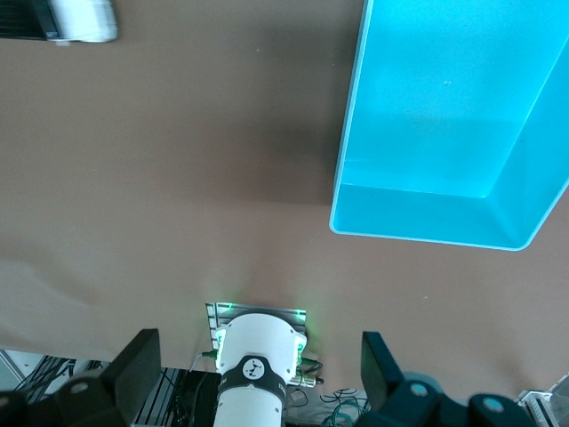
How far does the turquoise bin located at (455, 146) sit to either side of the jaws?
For the turquoise bin: 233 mm right.

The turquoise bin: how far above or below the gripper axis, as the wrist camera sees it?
The turquoise bin is 115 mm up.

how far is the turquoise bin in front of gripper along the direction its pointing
293 mm ahead.

